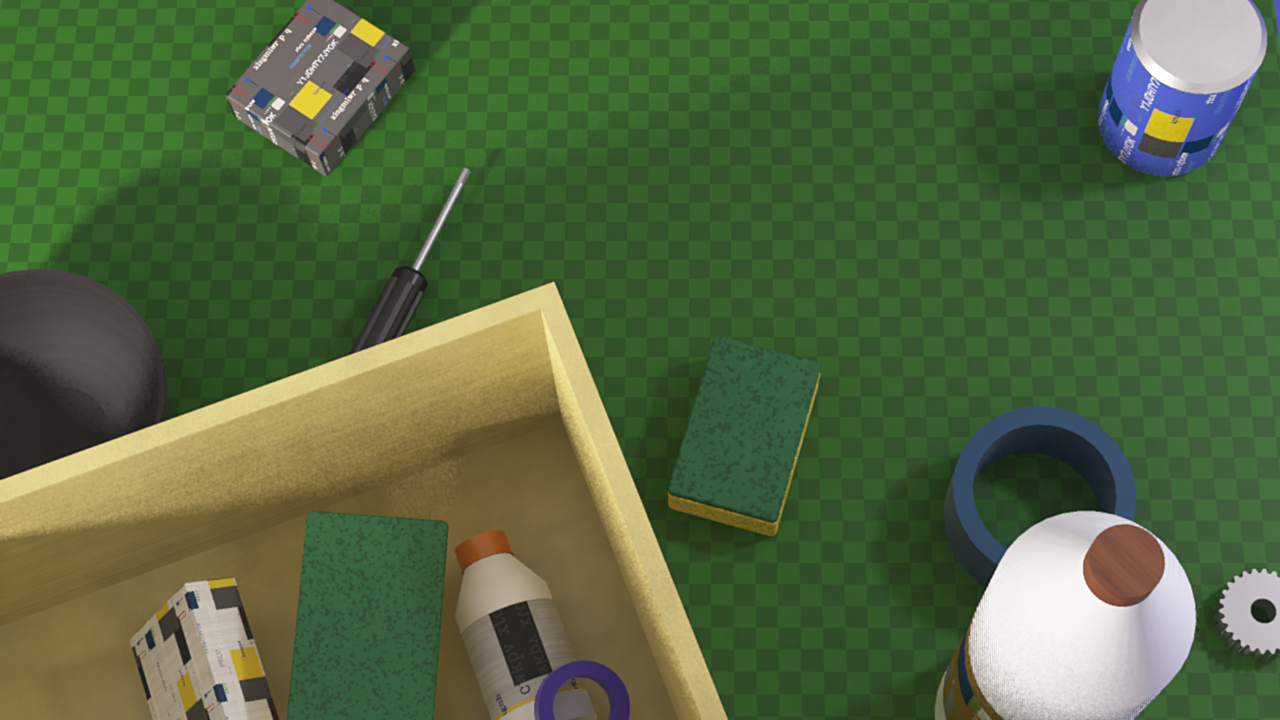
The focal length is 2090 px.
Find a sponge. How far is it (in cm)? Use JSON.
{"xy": [744, 435], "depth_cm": 114.5}
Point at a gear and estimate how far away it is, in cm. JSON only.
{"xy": [1241, 618], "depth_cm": 111.7}
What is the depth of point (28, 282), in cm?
116.3
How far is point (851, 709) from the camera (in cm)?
112.2
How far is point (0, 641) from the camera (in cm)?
114.6
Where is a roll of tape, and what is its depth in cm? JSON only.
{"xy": [1039, 438], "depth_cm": 114.7}
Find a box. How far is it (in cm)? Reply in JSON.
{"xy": [321, 83], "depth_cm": 123.4}
